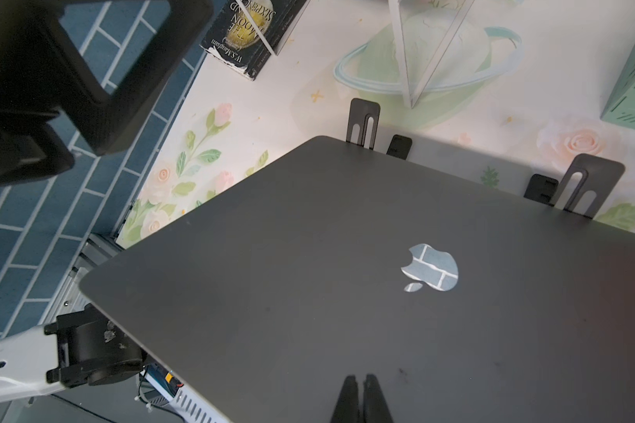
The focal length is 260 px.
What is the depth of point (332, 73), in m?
0.451
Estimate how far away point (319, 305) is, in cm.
12.8
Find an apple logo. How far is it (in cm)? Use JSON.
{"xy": [434, 269], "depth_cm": 15.2}
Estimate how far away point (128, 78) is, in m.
0.109
